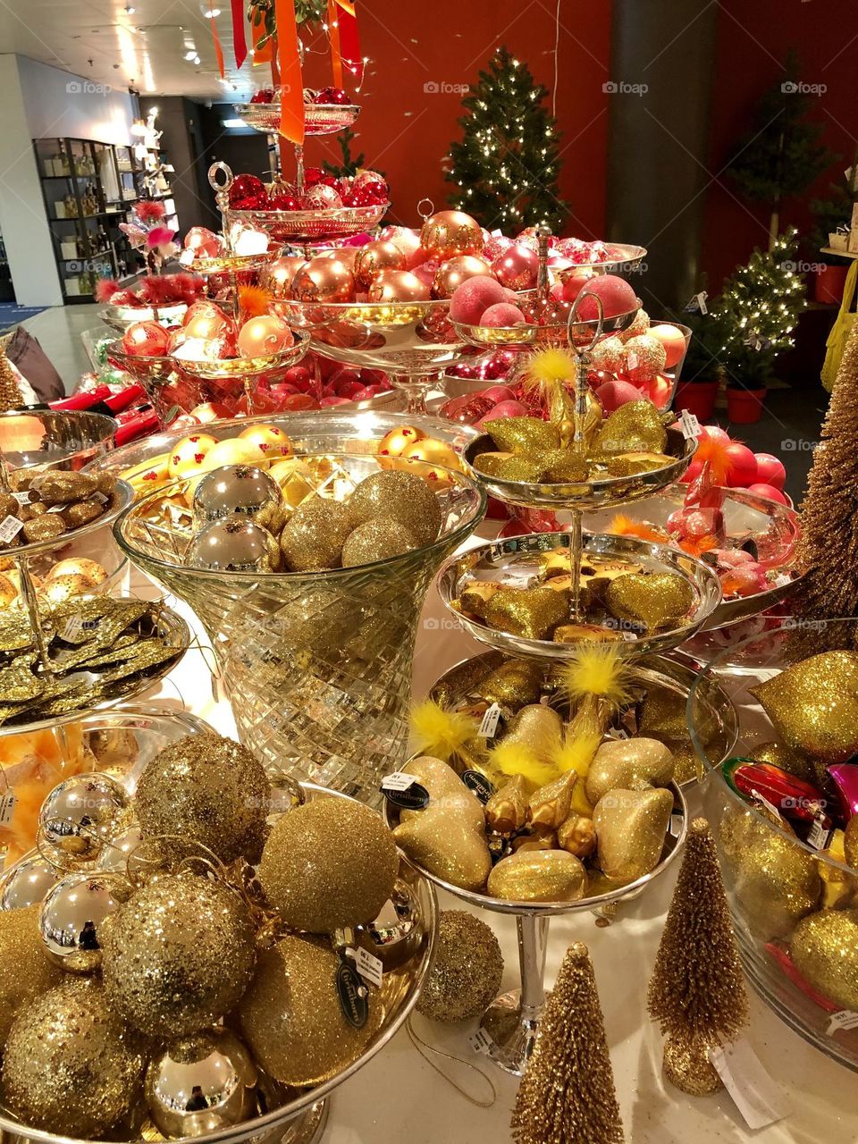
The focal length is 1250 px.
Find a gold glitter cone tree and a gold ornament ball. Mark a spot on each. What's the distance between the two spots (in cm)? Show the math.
Gold glitter cone tree: pixel (698, 969), depth ≈ 84.6 cm
Gold ornament ball: pixel (178, 955), depth ≈ 70.0 cm
Offset in the image plane ≈ 32.8 cm
Depth offset = 84.6 − 70.0 = 14.6 cm
Straight-line distance = √(offset in the image plane² + depth offset²) = √(32.8² + 14.6²) = 35.9 cm
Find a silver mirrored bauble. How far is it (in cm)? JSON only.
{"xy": [201, 1085], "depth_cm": 71.2}
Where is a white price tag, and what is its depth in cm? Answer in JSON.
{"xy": [750, 1085], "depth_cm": 87.4}
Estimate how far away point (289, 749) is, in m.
1.06
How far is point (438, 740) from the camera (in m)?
1.00
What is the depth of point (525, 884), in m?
0.82
